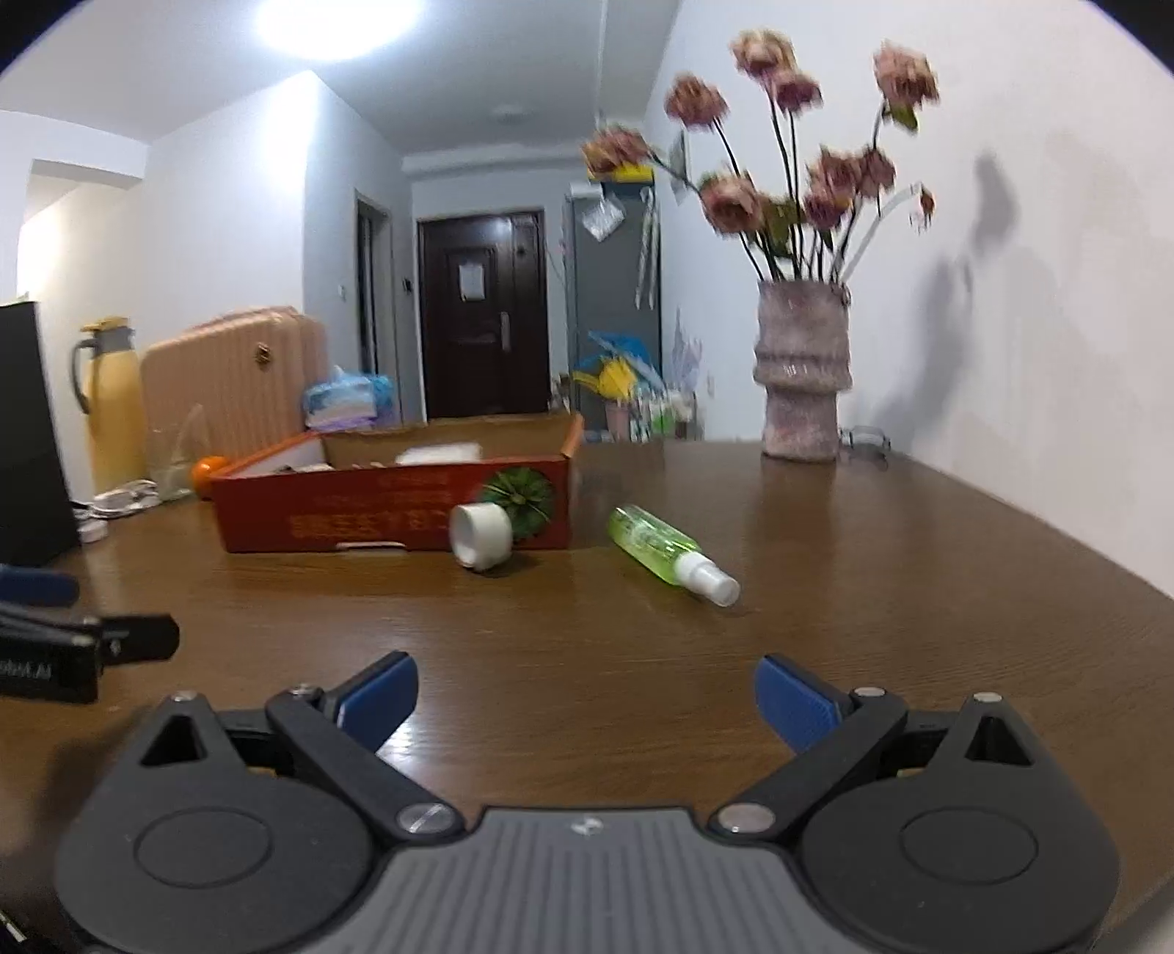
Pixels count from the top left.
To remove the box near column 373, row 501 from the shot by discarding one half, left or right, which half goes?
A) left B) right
A) left
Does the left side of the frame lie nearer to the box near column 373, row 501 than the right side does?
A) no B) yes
B) yes
